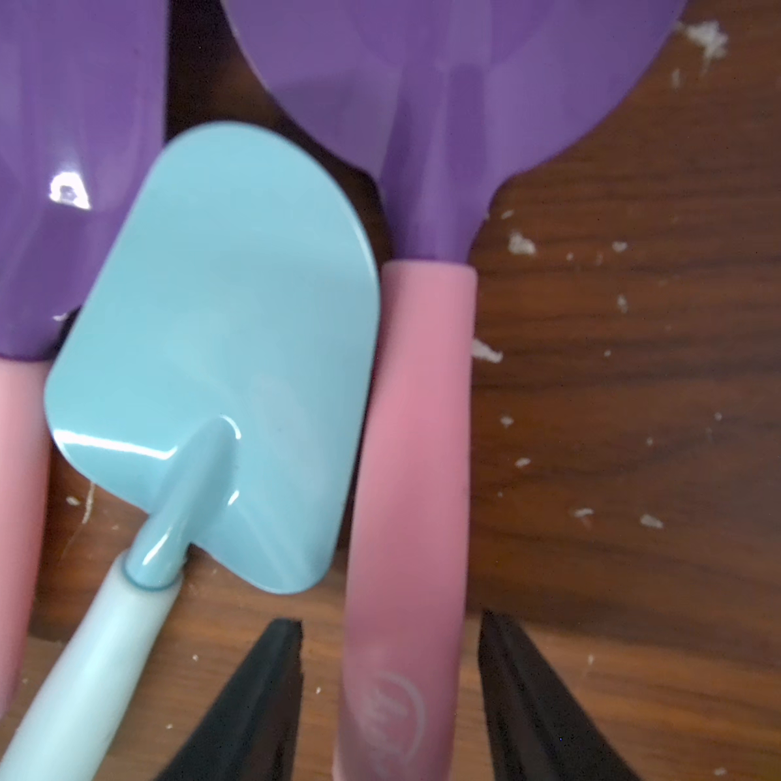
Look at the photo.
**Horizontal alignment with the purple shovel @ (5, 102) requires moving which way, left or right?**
Left, as far as I can tell.

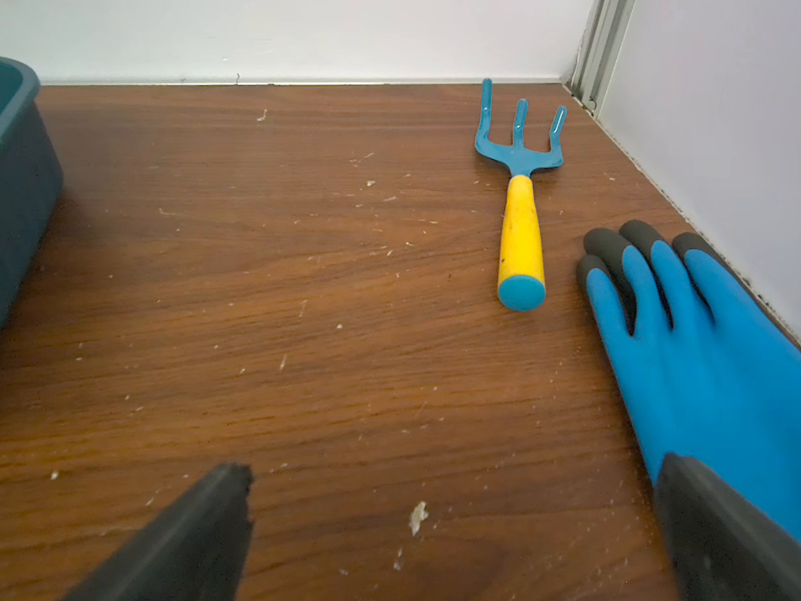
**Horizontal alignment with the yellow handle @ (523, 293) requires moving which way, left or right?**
Right, as far as I can tell.

